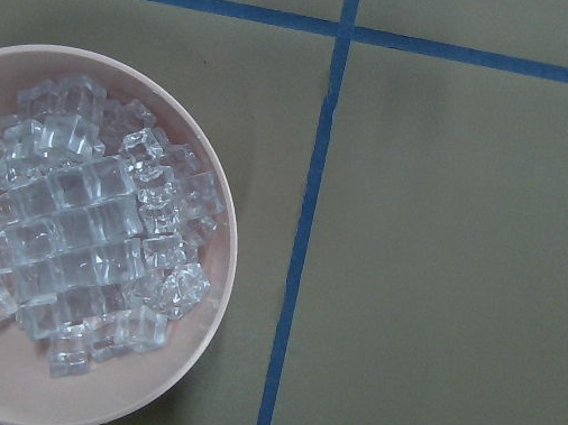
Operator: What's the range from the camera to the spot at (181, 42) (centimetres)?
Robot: The camera is 34.9cm from the spot at (181, 42).
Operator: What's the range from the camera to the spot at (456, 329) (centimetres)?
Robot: The camera is 37.9cm from the spot at (456, 329).
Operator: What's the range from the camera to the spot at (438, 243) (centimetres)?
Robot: The camera is 37.2cm from the spot at (438, 243).
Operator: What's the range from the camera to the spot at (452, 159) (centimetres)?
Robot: The camera is 36.5cm from the spot at (452, 159).
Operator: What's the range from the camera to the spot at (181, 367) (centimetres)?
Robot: The camera is 27.5cm from the spot at (181, 367).
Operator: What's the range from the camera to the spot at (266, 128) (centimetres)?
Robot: The camera is 35.8cm from the spot at (266, 128).
